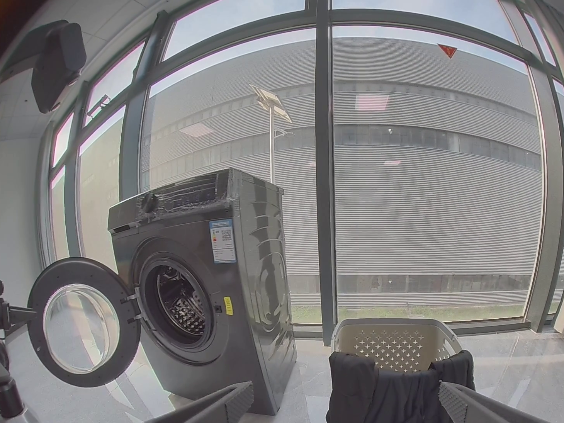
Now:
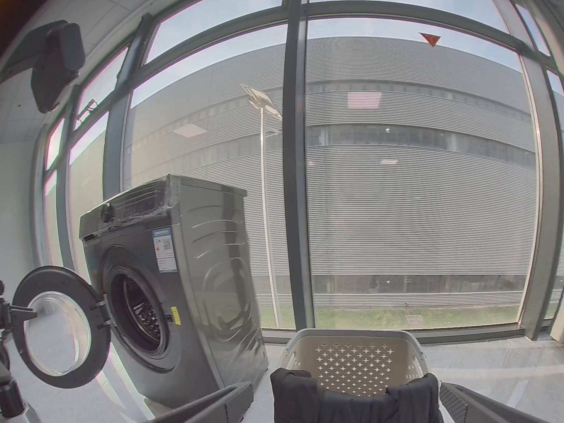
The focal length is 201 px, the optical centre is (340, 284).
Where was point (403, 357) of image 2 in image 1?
[433, 342]
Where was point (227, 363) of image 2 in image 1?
[268, 355]
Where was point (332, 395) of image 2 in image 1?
[385, 372]
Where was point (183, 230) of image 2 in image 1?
[242, 222]
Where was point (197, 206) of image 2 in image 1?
[251, 201]
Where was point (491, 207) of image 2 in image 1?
[500, 210]
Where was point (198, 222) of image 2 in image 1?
[252, 216]
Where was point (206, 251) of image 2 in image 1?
[256, 244]
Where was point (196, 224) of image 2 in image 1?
[250, 218]
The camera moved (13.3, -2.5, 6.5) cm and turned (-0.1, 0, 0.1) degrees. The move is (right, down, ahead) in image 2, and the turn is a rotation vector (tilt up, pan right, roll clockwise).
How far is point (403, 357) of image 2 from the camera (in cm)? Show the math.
In image 1: (433, 342)
Lens distortion: too large to triangulate
Depth by eye: about 60.8 cm
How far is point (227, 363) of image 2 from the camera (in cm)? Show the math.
In image 1: (268, 355)
Lens distortion: too large to triangulate
Depth by eye: about 58.7 cm
